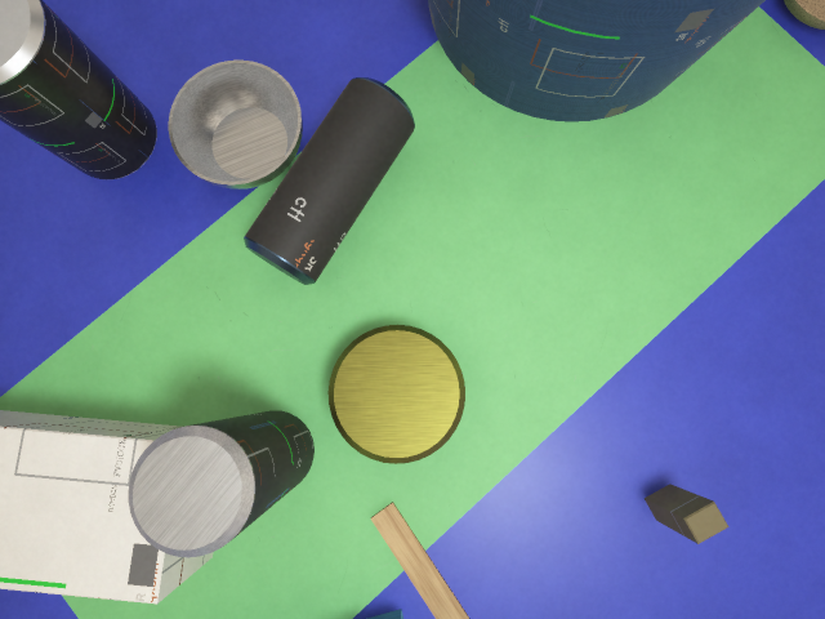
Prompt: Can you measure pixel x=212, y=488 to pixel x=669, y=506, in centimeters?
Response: Roughly 26.0 centimeters.

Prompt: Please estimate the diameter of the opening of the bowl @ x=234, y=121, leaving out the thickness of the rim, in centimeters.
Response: Roughly 8.4 centimeters.

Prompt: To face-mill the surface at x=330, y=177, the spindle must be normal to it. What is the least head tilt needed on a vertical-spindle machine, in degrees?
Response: Roughly 15°.

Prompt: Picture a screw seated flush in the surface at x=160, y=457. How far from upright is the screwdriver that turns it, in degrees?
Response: Roughly 1°.

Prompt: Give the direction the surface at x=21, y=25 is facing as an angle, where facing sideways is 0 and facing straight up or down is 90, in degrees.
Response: Roughly 90°.

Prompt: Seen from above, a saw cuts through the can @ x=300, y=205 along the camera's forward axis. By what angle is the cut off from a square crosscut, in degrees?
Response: Roughly 58°.

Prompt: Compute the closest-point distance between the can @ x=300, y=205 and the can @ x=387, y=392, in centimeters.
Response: Roughly 4.7 centimeters.

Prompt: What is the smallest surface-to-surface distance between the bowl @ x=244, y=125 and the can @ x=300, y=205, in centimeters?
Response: Roughly 0.5 centimeters.

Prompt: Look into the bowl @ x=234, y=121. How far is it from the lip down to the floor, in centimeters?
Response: Roughly 3.1 centimeters.

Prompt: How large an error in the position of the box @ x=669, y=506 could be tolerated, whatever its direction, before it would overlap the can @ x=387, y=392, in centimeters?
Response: Roughly 13.2 centimeters.

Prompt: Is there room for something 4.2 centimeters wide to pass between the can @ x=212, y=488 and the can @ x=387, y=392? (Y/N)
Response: N.

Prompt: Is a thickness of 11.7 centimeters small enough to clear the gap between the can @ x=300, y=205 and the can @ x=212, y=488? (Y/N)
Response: N.

